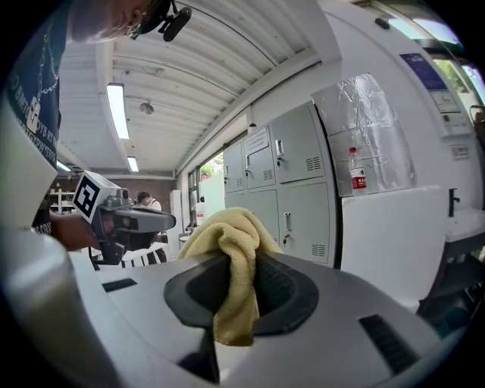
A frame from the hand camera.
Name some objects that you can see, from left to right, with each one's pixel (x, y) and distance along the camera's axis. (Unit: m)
1. gray metal locker: [230, 200], 1.048 m
2. gray metal locker: [233, 157], 1.032 m
3. gray metal locker: [259, 168], 0.805 m
4. gray metal locker: [263, 204], 0.780 m
5. gray metal locker: [295, 141], 0.597 m
6. gray metal locker: [303, 211], 0.576 m

